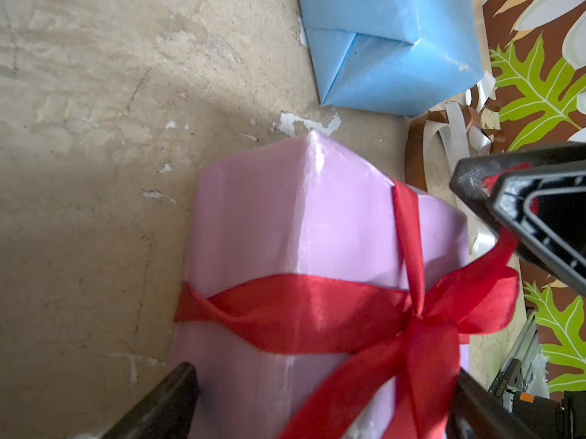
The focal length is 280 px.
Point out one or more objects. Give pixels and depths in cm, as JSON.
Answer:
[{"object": "red ribbon", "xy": [503, 242], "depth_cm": 11.4}]

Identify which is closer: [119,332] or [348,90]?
[119,332]

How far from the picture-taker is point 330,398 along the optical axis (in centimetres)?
7.5

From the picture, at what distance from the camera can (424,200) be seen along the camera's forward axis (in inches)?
4.85

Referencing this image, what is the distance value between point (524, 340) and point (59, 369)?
26.64 inches

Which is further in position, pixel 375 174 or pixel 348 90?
pixel 348 90

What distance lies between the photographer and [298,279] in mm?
79

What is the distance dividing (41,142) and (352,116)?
0.622ft

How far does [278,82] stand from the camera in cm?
18.2

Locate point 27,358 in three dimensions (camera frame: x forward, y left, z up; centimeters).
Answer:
(10.3, 8.7, -4.3)

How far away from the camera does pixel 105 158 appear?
122 millimetres

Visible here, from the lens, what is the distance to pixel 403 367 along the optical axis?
3.41 inches

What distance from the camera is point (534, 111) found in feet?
1.797

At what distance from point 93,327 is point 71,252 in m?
0.028

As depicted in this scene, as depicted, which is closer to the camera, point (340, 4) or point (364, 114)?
point (340, 4)

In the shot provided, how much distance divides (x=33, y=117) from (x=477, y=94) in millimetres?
492

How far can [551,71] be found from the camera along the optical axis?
52.1cm

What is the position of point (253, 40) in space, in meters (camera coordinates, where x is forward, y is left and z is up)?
(0.174, 0.023, 0.102)
